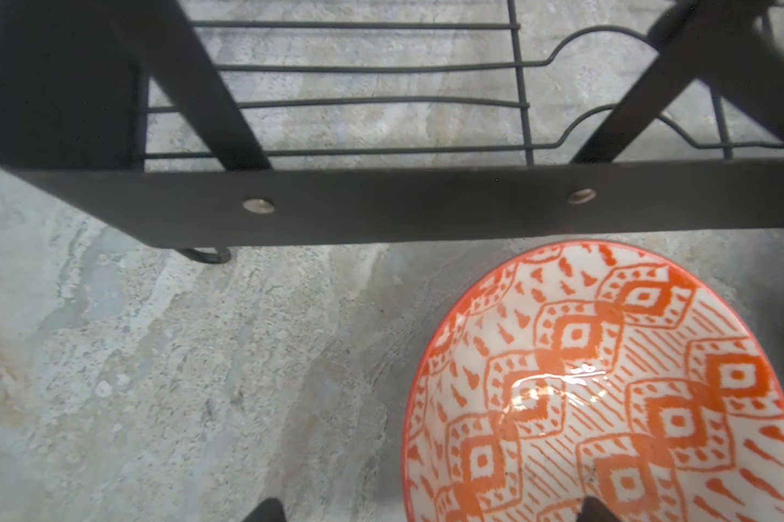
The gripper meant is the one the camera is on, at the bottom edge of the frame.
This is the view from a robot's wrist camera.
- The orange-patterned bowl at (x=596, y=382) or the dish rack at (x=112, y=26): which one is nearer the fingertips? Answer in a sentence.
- My pick is the orange-patterned bowl.
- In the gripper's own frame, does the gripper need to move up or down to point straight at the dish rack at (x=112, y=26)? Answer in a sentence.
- Move the gripper up.
